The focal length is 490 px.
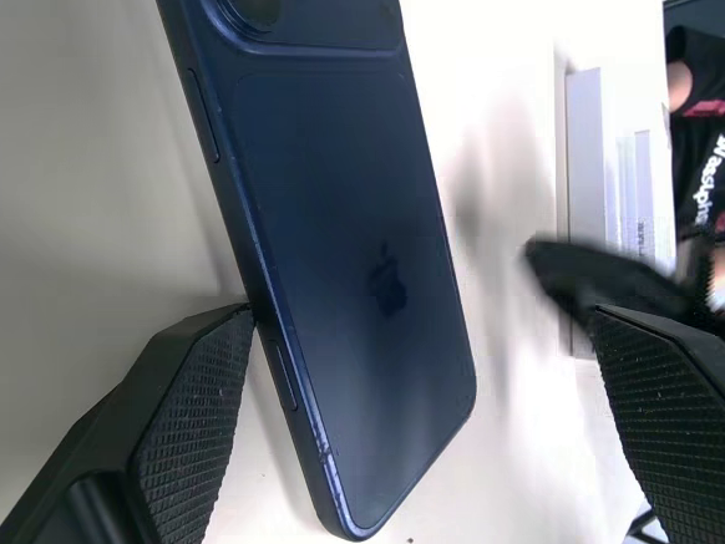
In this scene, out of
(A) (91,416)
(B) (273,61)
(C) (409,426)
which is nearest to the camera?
(A) (91,416)

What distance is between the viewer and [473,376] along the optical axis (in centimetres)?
16.1

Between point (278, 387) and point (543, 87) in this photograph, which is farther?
point (543, 87)

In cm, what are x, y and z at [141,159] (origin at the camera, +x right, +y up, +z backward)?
(-3.9, 2.0, -8.7)

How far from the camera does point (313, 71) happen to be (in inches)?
4.07

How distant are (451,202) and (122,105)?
11.6 cm

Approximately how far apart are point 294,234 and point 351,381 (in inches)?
1.39

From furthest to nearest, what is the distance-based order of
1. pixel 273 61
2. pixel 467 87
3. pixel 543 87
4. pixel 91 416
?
pixel 543 87 > pixel 467 87 > pixel 273 61 > pixel 91 416

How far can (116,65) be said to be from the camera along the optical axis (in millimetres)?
84

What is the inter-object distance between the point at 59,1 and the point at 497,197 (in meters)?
0.165

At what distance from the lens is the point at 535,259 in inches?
5.96

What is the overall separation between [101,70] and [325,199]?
46mm

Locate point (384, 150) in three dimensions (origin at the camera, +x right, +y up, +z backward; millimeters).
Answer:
(6, 31, -124)

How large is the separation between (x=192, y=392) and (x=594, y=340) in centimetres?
7.8

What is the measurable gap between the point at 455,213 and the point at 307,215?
8.8 centimetres

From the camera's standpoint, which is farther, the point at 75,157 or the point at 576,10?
the point at 576,10

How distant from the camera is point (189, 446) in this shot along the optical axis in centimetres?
6.9

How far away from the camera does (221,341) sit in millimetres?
81

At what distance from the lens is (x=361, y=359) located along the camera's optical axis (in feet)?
0.369

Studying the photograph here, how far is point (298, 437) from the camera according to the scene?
10.3cm

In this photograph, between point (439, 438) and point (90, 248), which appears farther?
point (439, 438)

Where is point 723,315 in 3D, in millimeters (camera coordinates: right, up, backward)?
(122, -15, -160)

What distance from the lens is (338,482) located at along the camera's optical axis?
0.346ft
